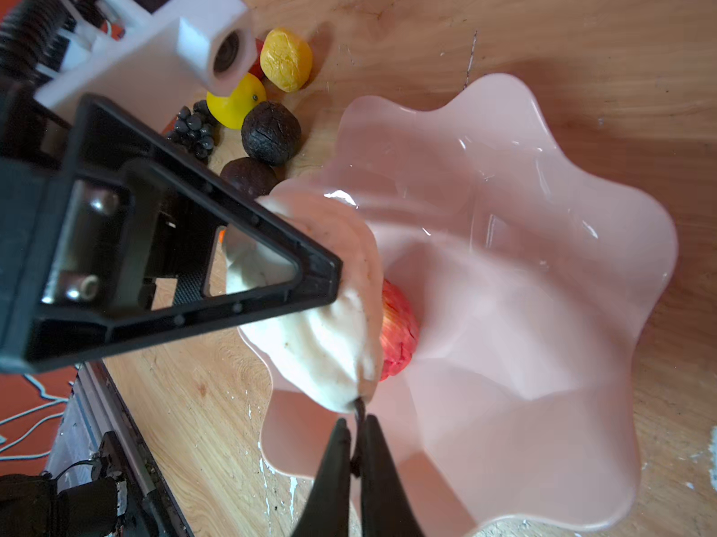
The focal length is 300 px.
- What depth would a depth sensor at the camera report for the spot at pixel (477, 265)? Answer in meters. Just the number.
= 0.204
- Can you tell how much farther the camera is from the spot at pixel (490, 239) than from the spot at pixel (259, 297)? Answer in meters. Just the number.
= 0.105
- Which object has the greater depth, the spot at pixel (19, 241) or the spot at pixel (292, 483)?
= spot at pixel (292, 483)
- Please tell me the depth of the spot at pixel (102, 390) as seen from the camera. Answer in meters. Just the number.
= 0.532
- what is distance of the spot at pixel (612, 371) to the camera
Answer in meters. Just the number.
= 0.129
- Find the distance between the spot at pixel (612, 371) and the spot at pixel (292, 483). Answer in meters. Just the number.
= 0.257
